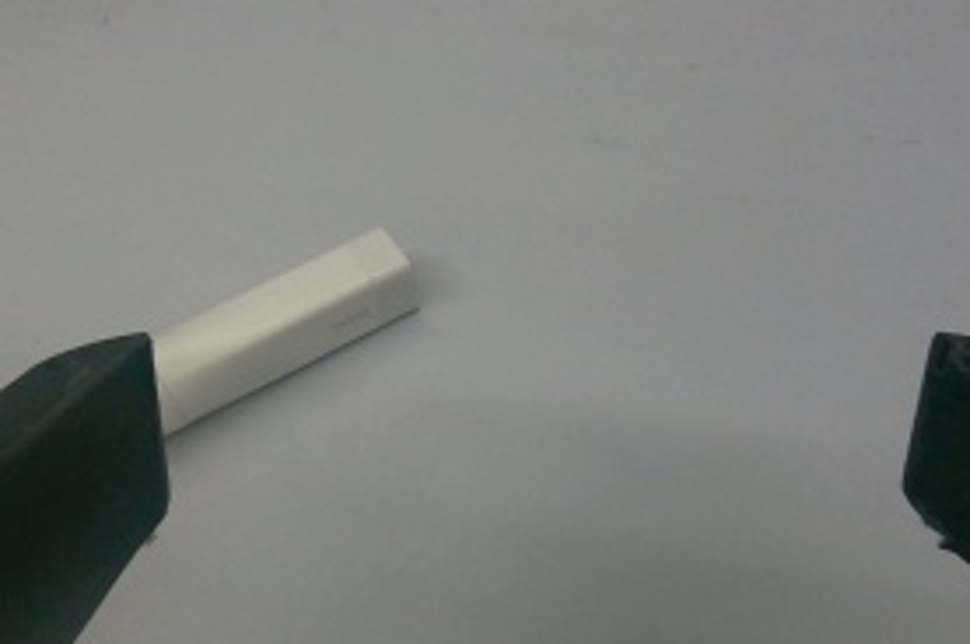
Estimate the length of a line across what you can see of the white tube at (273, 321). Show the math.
Physical span: about 2.3 cm
Opposite edges: (257, 290), (297, 368)
Apparent span = sqrt((297 - 257)^2 + (368 - 290)^2) = 88 px
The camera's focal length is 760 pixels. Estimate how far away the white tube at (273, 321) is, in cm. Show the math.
Distance = focal length * physical span / apparent span = 760 * 2.3 / 88 = 19.9 cm
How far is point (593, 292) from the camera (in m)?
0.214
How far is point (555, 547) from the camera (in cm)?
17.1
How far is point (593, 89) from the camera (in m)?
0.268
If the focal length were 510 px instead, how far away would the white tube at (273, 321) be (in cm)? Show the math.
Distance = focal length * physical span / apparent span = 510 * 2.3 / 88 = 13.3 cm
